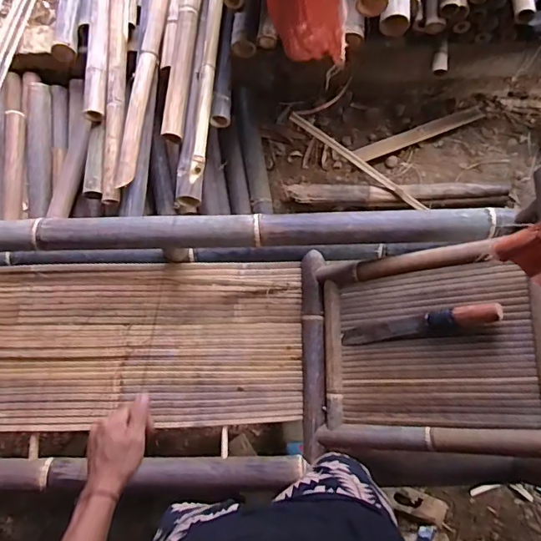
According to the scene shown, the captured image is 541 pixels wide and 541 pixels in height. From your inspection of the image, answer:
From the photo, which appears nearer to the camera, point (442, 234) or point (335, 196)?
point (442, 234)

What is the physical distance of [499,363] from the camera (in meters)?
0.91

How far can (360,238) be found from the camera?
1036mm

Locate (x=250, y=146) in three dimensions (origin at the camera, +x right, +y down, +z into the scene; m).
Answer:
(-0.061, -0.384, 1.503)

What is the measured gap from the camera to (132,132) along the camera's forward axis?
124.9 centimetres

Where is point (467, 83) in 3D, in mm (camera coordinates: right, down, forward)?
(611, -580, 1507)

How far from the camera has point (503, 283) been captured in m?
0.91

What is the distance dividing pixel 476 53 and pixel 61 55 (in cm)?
123.2

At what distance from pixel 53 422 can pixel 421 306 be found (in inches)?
33.53

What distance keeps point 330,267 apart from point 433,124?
72.7 centimetres

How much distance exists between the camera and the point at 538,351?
86.7 centimetres

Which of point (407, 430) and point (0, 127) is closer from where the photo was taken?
point (407, 430)

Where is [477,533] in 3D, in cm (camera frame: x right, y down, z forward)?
(56.2, 71.7, 132.0)

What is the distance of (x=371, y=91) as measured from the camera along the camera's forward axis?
1563 mm

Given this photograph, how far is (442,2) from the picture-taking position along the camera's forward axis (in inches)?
48.61

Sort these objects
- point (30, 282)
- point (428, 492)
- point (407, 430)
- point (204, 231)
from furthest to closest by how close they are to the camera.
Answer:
point (428, 492) > point (30, 282) > point (204, 231) > point (407, 430)

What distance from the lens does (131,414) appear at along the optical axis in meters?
0.62

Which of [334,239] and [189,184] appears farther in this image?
[189,184]

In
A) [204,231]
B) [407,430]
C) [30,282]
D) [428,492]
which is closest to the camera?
[407,430]

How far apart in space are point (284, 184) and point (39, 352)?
0.84m

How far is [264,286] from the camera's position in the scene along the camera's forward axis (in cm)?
117.0

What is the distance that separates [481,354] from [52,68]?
1440 mm

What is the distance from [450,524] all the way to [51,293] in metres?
1.20
